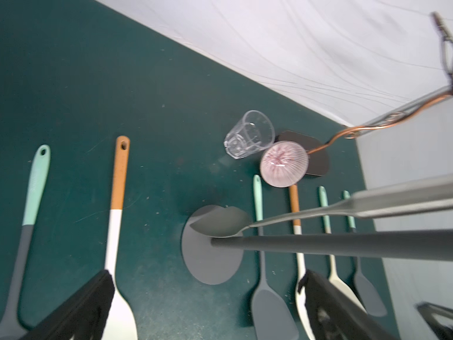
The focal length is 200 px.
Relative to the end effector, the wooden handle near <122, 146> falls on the left.
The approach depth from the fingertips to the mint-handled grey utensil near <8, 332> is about 3 inches.
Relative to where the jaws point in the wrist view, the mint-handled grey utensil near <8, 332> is 7 inches down.
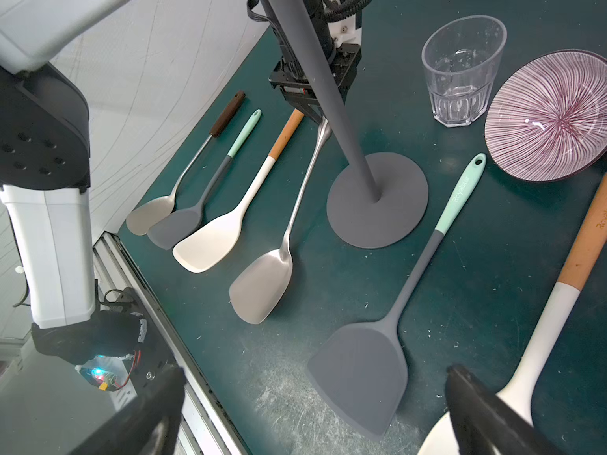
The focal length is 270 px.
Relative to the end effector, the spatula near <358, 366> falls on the right.
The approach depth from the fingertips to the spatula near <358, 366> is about 5 inches.
